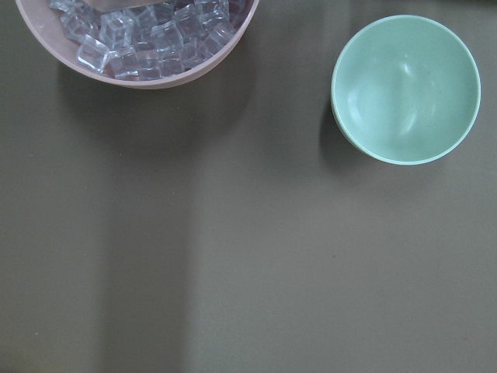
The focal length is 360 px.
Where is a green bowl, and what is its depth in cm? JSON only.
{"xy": [405, 89], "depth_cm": 36.9}
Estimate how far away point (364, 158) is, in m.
0.376
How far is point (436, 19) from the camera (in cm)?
38.0
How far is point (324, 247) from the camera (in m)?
0.374
